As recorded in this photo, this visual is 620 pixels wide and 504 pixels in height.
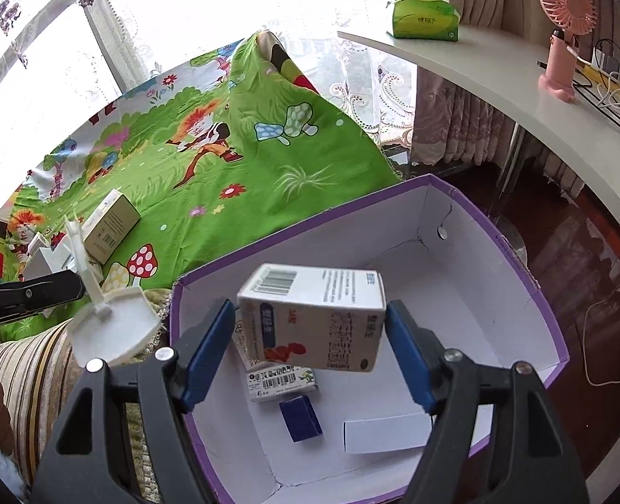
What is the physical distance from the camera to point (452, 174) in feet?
3.283

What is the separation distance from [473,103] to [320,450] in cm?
106.0

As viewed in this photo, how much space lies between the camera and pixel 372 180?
0.275 m

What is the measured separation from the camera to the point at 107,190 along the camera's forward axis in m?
0.429

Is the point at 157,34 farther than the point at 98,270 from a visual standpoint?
Yes

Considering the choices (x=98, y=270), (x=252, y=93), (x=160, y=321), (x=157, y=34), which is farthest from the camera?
(x=157, y=34)

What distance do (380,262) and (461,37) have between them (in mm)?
507

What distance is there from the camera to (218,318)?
0.095 m

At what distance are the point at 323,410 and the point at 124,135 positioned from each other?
0.732 m

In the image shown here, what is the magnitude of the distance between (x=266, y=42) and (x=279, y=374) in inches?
19.31

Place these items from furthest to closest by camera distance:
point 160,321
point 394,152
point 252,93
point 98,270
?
point 394,152 > point 252,93 > point 98,270 > point 160,321

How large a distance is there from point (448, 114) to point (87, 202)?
114.0 centimetres

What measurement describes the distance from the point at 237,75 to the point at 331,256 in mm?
392

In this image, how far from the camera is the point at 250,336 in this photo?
0.109m

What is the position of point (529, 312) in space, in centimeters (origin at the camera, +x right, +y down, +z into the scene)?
(19.8, 6.0, 17.3)

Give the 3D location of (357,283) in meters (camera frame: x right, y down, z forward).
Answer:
(0.021, 0.014, 0.116)

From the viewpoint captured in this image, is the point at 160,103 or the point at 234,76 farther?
the point at 160,103

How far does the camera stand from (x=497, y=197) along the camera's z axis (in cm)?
61.5

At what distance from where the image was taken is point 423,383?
6.9 centimetres

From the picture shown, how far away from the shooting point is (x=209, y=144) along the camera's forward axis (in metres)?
0.409

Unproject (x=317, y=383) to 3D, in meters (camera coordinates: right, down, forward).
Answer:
(0.008, 0.147, 0.267)

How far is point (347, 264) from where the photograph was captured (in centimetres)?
33.3
